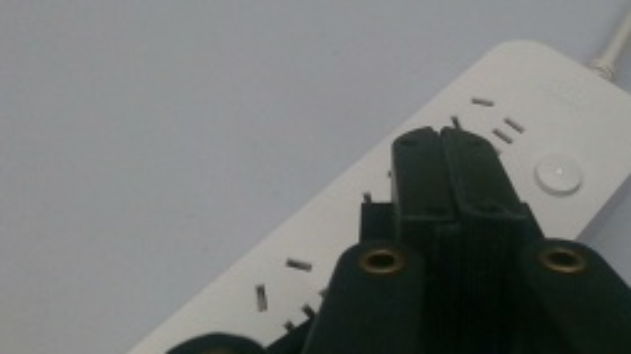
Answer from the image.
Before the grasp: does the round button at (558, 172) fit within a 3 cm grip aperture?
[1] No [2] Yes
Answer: 2
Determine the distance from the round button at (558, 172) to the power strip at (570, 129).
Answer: 1.9 cm
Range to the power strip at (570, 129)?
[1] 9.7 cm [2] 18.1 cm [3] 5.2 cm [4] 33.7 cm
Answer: 2
